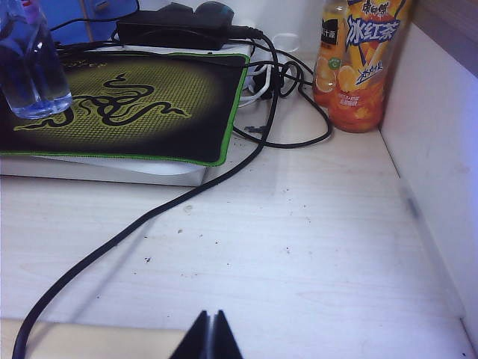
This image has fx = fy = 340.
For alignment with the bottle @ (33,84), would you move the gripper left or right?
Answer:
left
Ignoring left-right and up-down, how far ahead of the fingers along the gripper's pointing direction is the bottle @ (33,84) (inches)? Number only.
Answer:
9.6
